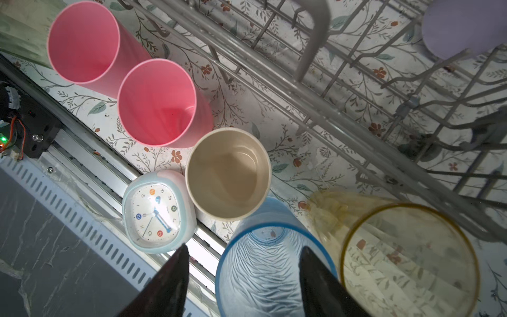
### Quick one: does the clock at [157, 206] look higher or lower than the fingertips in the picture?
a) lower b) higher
b

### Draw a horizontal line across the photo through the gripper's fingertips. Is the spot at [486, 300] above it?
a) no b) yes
a

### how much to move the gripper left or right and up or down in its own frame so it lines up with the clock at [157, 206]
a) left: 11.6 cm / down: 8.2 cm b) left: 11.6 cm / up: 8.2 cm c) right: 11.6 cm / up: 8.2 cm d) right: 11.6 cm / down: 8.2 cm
a

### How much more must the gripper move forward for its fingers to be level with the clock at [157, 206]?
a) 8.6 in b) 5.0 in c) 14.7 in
b

